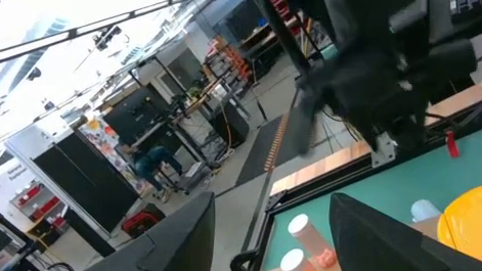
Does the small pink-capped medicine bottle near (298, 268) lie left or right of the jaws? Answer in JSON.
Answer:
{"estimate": "right"}
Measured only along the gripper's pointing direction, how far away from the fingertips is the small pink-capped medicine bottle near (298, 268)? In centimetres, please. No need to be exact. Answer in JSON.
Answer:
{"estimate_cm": 16}
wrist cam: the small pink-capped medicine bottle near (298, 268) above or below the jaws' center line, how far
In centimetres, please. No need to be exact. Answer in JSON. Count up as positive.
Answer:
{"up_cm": -16}
